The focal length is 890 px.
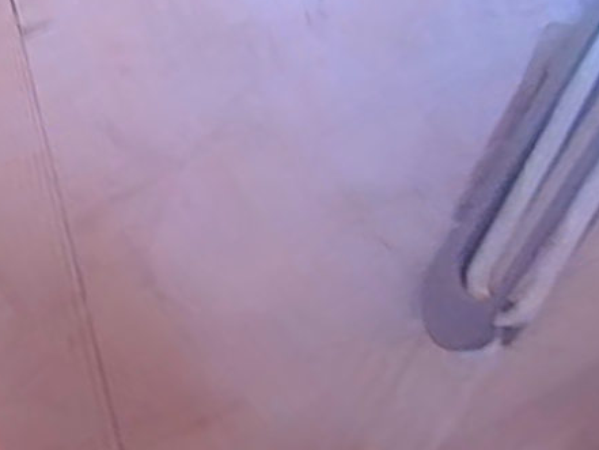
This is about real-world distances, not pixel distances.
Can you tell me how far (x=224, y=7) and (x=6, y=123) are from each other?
114mm

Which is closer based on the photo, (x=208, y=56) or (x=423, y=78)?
(x=208, y=56)

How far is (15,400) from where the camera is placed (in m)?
0.489

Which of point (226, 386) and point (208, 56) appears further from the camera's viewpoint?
point (226, 386)

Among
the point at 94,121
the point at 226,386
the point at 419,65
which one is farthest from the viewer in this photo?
the point at 226,386

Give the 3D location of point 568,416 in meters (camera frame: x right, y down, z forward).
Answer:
(0.272, 0.194, 0.913)

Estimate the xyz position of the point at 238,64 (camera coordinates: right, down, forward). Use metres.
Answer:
(-0.030, -0.079, 0.436)

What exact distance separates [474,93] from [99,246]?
236mm

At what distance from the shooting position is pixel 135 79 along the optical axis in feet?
1.361

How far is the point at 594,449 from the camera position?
101.4cm

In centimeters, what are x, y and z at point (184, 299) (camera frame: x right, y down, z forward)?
(-6.7, 4.3, 51.2)

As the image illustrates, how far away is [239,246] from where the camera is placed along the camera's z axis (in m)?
0.512

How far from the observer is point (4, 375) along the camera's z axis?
1.566 ft

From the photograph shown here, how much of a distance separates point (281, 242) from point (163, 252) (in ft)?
0.265

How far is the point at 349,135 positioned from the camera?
0.513 m

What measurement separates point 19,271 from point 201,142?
113 millimetres

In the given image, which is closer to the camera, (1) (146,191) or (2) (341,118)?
(1) (146,191)

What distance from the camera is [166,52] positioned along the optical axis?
1.356 ft

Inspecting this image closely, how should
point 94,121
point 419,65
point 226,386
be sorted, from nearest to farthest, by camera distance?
1. point 94,121
2. point 419,65
3. point 226,386

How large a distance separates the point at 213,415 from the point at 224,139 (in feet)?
0.673

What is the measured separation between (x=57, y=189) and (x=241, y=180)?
0.101 metres

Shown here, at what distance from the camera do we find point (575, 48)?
1.719 ft

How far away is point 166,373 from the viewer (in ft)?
1.758
